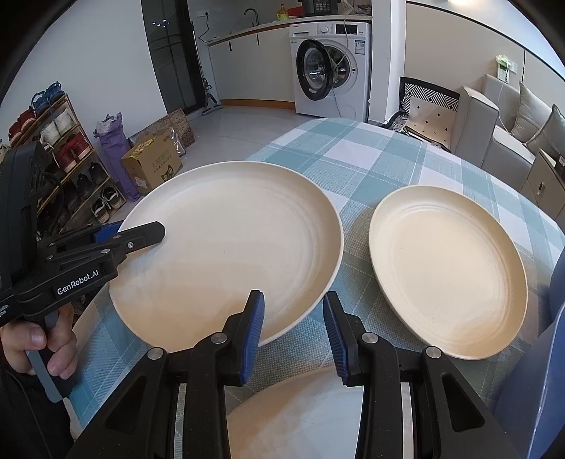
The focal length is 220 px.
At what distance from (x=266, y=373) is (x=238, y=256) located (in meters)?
0.094

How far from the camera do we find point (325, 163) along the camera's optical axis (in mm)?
296

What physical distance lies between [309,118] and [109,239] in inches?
69.96

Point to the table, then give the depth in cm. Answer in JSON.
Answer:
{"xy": [371, 155], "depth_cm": 30.7}

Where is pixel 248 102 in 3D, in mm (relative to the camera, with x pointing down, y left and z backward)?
(-1507, 472, -1918)

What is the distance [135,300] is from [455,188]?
41.1cm

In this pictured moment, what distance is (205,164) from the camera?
1242mm

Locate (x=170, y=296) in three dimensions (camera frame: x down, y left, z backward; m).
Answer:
(0.041, 0.096, -0.147)

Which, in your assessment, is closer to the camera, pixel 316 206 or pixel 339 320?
pixel 339 320

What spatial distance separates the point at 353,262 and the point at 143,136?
1.649 meters

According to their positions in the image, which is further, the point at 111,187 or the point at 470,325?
the point at 111,187

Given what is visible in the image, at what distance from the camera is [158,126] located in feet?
3.843

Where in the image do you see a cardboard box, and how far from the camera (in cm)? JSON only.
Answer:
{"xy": [152, 166], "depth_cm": 97.5}

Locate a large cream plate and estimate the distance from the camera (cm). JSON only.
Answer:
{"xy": [230, 244], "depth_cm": 17.9}

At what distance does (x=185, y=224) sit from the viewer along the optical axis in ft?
0.624

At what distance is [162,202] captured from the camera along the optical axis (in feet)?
0.639

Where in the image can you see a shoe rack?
(64,159)

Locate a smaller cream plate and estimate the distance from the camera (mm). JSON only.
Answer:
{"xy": [445, 268], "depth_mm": 176}

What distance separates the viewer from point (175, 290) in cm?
15.2

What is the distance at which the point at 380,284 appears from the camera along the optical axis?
14.8 centimetres

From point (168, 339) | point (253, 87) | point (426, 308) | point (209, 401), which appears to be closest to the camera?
point (209, 401)

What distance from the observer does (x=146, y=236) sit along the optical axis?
15.4 cm
